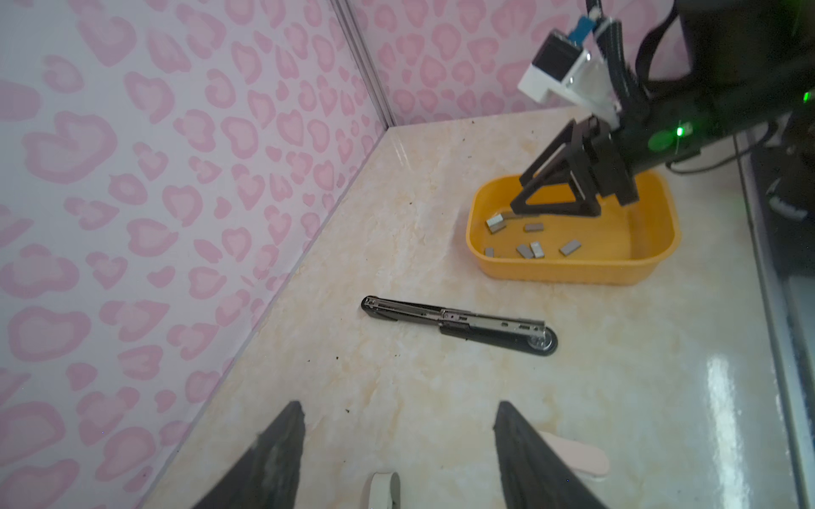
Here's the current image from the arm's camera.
If this image were a map with north pointing up, which of the small pink stapler at (577, 453) or the long black stapler at (459, 318) would lie further north? The long black stapler
Pushing a blind up over this picture from the bottom, which disappears first: the small pink stapler at (577, 453) or the long black stapler at (459, 318)? The small pink stapler
Does dragging the small pink stapler at (577, 453) leftward take it away from the middle of the image? No
Which half of the photo would you search to find the part of the yellow tray at (572, 273), left or right? Right
Relative to the small pink stapler at (577, 453), is a rightward gripper move in the camera view a move away from or toward it? Toward
